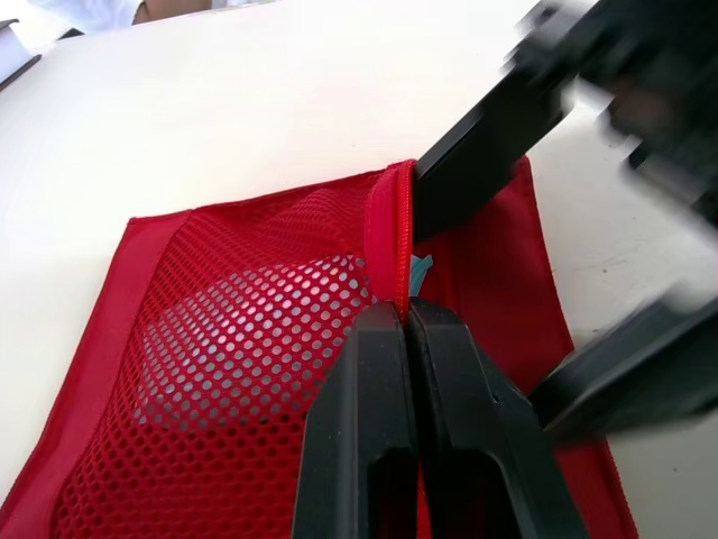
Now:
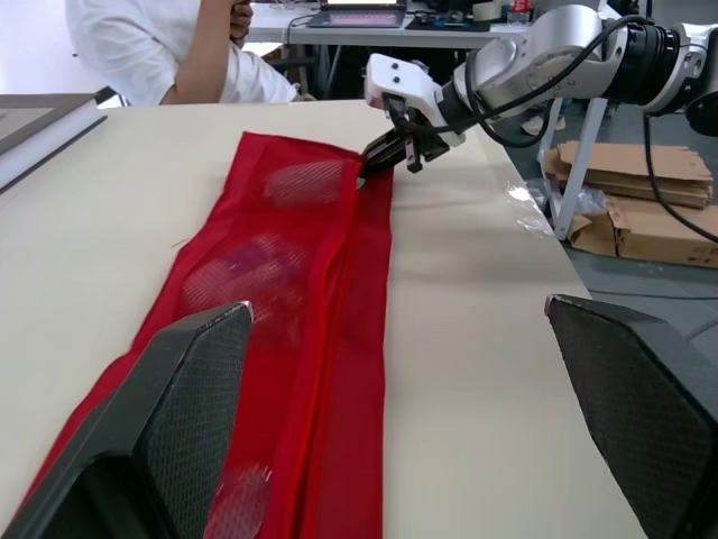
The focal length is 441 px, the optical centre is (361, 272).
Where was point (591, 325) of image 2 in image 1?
on the gripper
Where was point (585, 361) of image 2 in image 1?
on the gripper
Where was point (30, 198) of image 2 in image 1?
out of view
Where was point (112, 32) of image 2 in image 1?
out of view
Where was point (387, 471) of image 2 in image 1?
out of view
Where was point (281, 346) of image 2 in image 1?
out of view
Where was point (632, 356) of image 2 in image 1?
on the gripper
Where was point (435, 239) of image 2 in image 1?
out of view
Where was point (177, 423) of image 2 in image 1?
on the gripper
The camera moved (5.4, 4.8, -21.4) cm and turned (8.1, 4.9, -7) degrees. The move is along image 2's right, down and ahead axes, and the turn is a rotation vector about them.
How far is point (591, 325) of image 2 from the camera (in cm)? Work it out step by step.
Same point in image 1: it moves with the camera, so can't triangulate
Depth by eye ≈ 8.5 cm
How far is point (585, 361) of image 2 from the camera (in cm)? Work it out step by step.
Same point in image 1: it moves with the camera, so can't triangulate
Depth by eye ≈ 8.8 cm
